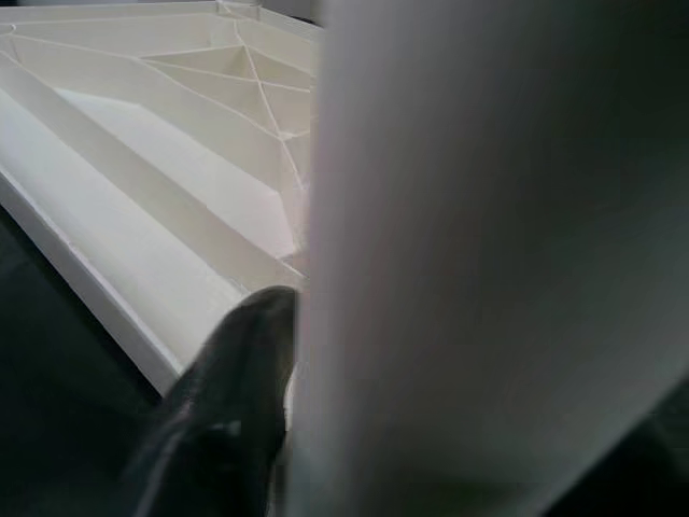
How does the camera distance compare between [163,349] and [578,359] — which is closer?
[578,359]

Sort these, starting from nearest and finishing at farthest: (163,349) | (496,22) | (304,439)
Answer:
(496,22)
(304,439)
(163,349)

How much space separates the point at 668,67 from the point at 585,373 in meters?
0.04

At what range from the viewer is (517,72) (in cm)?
4.4

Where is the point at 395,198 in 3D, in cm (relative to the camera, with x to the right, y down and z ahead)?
(0.6, -0.6, 4.8)

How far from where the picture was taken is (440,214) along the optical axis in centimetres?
5.1

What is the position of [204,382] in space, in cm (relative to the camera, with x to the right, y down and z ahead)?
(-2.0, 1.9, 6.2)

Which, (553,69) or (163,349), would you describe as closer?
(553,69)

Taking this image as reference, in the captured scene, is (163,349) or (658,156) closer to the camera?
(658,156)

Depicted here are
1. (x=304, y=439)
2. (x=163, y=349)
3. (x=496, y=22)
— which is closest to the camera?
(x=496, y=22)

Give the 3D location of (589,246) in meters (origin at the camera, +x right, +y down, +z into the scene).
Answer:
(0.030, -0.001, 0.053)

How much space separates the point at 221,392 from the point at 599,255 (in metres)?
0.05

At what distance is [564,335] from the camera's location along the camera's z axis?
5.8cm

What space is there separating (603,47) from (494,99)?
12 mm

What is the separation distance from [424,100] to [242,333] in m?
0.04

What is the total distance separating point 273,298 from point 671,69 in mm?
63

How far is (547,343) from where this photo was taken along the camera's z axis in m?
0.06

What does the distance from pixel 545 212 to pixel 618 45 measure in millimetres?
18

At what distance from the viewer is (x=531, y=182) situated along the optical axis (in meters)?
0.05

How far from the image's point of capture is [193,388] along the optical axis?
61 millimetres

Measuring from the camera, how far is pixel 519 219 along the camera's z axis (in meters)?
0.05

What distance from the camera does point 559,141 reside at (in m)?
0.05

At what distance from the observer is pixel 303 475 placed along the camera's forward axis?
66 millimetres
